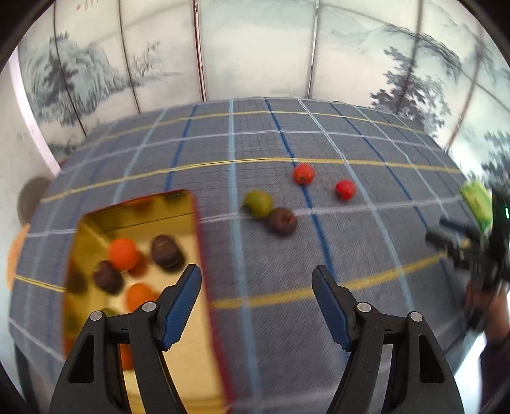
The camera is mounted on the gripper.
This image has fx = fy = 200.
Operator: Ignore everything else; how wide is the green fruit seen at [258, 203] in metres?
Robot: 0.037
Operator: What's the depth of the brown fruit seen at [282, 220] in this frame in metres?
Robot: 0.227
